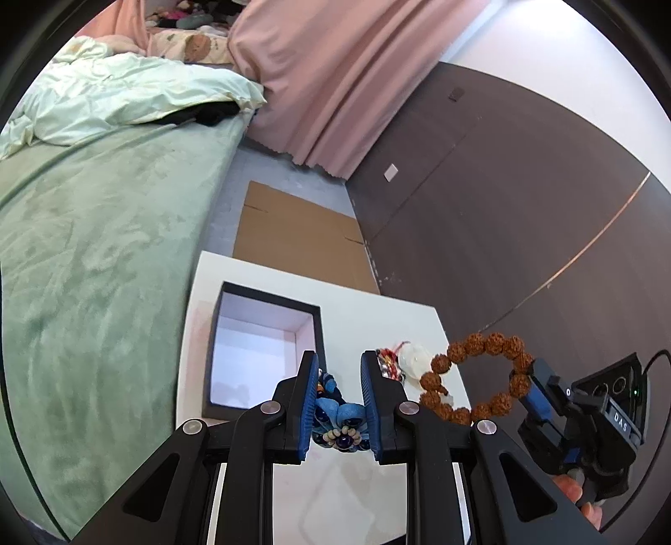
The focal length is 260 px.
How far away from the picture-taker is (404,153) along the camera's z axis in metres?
1.253

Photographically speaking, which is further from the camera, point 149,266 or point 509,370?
point 509,370

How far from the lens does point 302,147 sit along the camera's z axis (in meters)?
1.422

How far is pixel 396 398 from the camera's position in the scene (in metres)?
0.084

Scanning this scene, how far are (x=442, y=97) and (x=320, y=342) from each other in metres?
1.492

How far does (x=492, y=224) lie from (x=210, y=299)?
881 millimetres

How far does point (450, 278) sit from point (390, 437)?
921mm

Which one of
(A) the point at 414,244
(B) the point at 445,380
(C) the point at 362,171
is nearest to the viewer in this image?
(B) the point at 445,380

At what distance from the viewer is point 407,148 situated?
1237mm

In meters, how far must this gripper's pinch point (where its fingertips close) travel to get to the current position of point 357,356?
0.212

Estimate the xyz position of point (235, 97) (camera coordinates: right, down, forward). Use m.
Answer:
(-0.286, -0.543, 0.526)

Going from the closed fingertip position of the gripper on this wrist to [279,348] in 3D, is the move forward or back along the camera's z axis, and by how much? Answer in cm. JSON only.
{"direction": "forward", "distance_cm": 14.7}

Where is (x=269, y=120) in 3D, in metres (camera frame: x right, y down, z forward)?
(-0.408, -1.028, 1.260)

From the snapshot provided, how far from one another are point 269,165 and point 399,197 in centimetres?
81.6

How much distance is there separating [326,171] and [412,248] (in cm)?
106.0

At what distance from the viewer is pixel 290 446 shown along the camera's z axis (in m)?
0.065

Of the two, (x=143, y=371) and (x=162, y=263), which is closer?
(x=143, y=371)

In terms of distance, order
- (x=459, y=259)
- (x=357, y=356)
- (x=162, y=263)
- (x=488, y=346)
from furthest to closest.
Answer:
(x=459, y=259), (x=357, y=356), (x=162, y=263), (x=488, y=346)

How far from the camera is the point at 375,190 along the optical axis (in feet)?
4.715

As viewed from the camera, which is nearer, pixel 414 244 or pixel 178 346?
pixel 178 346

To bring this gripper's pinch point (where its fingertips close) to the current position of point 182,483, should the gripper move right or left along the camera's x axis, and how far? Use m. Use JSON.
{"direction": "left", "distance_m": 0.038}

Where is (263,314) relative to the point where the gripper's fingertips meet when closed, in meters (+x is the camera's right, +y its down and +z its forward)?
(-0.078, -0.011, 0.134)

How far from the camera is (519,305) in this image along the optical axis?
63.7 centimetres

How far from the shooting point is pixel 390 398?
8.4 centimetres

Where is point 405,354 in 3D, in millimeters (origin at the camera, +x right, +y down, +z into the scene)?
(102, 94, 370)

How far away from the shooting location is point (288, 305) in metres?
0.258

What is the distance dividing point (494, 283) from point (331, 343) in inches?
26.14
